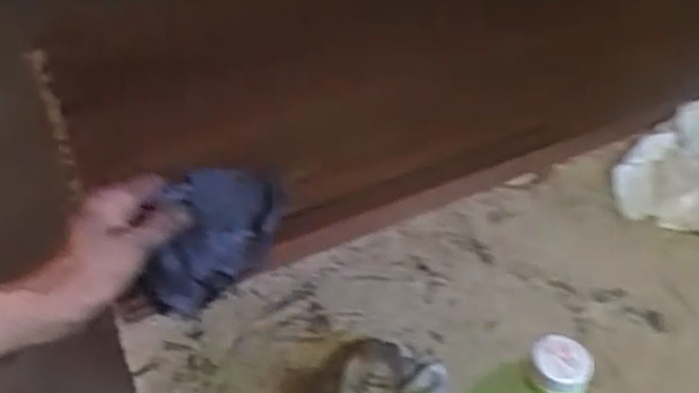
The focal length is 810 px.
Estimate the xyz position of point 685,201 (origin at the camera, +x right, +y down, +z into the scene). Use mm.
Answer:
(302, 5, 728)

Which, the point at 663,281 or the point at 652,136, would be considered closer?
the point at 663,281

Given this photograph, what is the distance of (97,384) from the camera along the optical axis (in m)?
1.44

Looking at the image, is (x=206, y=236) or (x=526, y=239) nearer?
(x=206, y=236)

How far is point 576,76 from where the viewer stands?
791mm

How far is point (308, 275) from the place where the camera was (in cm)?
70.3

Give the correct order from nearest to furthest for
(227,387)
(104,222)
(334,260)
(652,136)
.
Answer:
(104,222) → (227,387) → (334,260) → (652,136)

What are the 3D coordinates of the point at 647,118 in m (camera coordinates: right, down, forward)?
(0.293, -0.077, 0.797)

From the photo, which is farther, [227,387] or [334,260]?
[334,260]

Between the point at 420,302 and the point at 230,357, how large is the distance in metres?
0.16

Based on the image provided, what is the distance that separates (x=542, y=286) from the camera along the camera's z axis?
0.69 metres

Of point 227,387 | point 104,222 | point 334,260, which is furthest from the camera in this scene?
point 334,260

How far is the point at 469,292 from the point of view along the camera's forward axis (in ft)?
2.26

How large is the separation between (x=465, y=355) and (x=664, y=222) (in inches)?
9.05

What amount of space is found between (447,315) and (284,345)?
137mm

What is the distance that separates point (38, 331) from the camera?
0.52 meters

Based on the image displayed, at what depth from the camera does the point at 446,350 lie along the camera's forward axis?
0.66 metres

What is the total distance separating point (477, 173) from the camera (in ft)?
2.44

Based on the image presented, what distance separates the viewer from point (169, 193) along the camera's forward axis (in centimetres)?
59.0

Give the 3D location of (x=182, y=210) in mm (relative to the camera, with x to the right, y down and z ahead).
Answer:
(-120, 10, 590)

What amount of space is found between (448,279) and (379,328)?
0.08 m

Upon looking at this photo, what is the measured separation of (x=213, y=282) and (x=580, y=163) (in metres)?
0.39

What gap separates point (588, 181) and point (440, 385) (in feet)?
0.98
